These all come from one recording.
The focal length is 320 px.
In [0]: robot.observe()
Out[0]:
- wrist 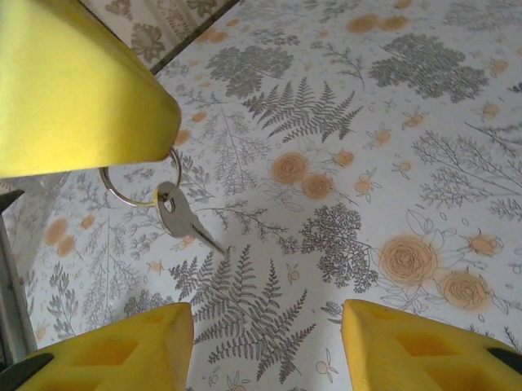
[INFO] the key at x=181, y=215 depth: 9cm.
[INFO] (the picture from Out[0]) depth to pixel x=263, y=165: 35cm.
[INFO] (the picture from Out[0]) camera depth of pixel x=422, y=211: 26cm.
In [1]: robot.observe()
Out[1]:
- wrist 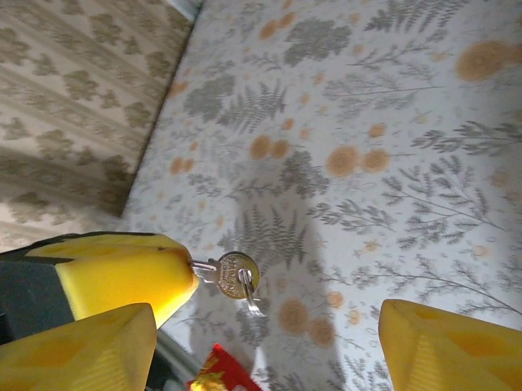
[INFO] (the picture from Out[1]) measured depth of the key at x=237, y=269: 11cm.
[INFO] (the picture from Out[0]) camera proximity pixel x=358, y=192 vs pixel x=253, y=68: Pixel x=358, y=192.
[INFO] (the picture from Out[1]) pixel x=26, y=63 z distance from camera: 62cm.
